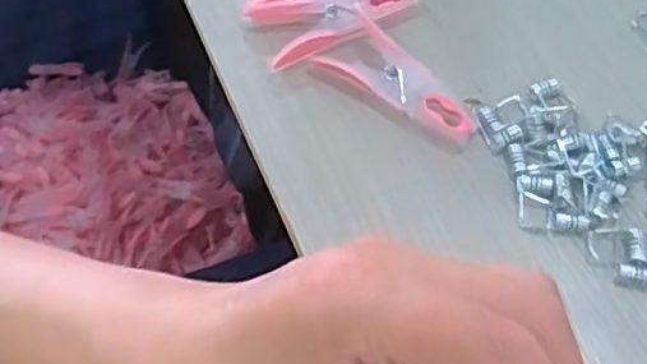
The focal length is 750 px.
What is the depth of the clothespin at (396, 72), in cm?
33.5
